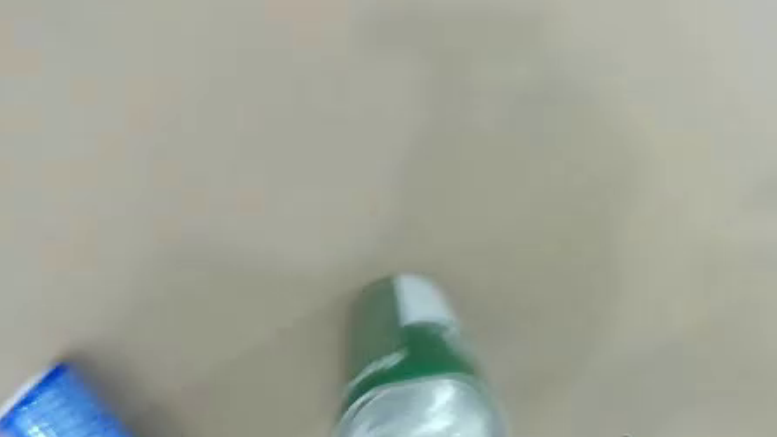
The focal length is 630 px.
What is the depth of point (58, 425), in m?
0.263
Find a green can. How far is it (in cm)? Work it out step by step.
Location: (413, 422)
Edge pixels: (343, 392), (496, 406)
Apparent size = sqrt((496 - 343)^2 + (406 - 392)^2) = 154 px
True size ≈ 4.5 cm
Distance = focal length * true size / apparent size = 630 * 4.5 / 154 = 18.4 cm
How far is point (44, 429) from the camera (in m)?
0.260
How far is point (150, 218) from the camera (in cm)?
28.6
